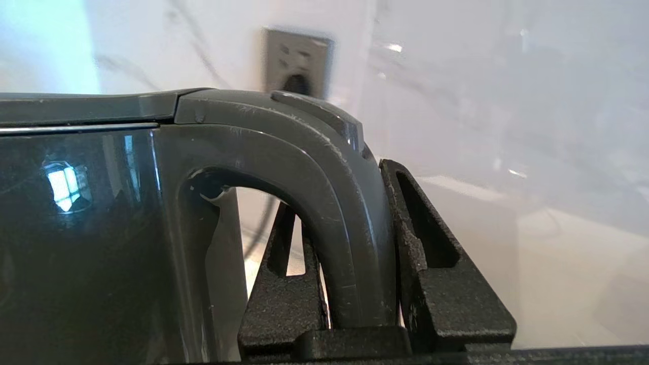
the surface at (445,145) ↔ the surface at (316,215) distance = 28.2 centimetres.
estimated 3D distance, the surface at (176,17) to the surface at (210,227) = 44.4 centimetres.
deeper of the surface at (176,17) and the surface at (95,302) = The surface at (176,17).
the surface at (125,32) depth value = 49.2 centimetres.
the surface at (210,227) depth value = 10.6 centimetres.
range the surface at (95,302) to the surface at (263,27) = 36.4 centimetres.
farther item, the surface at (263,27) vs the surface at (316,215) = The surface at (263,27).
